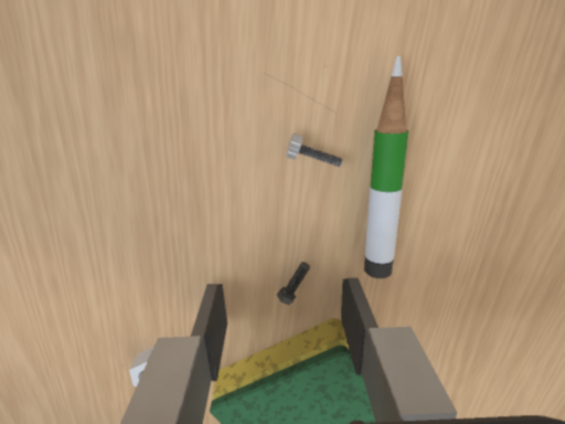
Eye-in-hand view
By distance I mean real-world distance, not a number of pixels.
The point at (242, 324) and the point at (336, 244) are 64 millimeters apart.
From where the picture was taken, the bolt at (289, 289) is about 147 millimeters away.
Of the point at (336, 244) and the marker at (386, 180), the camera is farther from the point at (336, 244).
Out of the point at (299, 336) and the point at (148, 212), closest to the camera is the point at (148, 212).
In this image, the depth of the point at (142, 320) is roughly 161 millimeters.
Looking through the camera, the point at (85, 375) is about 176 millimeters away.
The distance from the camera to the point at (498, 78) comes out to 117 millimeters.
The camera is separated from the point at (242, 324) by 163 millimeters.
